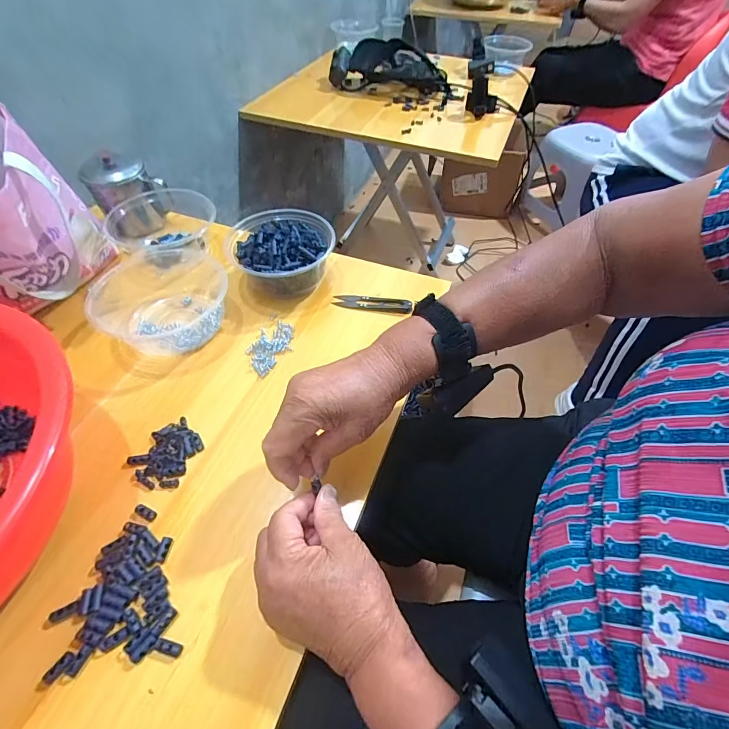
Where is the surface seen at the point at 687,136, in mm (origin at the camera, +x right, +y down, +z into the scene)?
(534, -375, 604)

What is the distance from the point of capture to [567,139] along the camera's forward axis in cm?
113.3

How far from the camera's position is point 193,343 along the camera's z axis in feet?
1.488

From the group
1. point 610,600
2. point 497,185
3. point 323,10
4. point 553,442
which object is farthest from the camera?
point 497,185

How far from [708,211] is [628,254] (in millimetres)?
56

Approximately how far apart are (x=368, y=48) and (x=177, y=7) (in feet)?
1.343

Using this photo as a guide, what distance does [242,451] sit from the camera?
1.237 ft

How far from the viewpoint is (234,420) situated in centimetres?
40.0

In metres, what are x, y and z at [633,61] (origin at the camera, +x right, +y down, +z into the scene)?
(0.794, -0.891, 1.091)

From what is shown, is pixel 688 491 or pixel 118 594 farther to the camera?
pixel 118 594

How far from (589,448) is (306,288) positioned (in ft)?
1.215

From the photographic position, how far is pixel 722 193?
0.685ft

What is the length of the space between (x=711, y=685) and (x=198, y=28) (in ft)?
3.322

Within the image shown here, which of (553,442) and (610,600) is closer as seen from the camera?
(610,600)

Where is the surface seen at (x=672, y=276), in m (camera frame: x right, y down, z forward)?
(0.215, -0.061, 0.254)

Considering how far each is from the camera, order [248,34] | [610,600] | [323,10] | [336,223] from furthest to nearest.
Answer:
[336,223]
[323,10]
[248,34]
[610,600]

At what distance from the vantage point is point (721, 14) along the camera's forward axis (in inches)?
40.87

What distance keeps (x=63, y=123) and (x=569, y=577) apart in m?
0.803

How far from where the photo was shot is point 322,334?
473mm

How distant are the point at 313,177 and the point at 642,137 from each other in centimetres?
85.9

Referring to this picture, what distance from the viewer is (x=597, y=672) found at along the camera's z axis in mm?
212

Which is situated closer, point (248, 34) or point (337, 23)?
point (248, 34)

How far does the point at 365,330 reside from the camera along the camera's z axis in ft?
1.567
